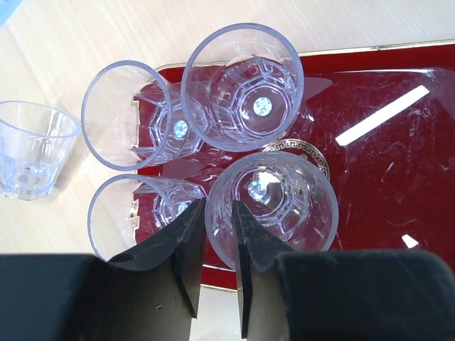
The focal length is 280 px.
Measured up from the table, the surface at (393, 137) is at 0 millimetres.
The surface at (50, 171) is 22 millimetres above the table.
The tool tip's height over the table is 68 millimetres.
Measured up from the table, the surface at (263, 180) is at 32 millimetres.
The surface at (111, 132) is 54 millimetres above the table.
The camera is 207 millimetres above the table.
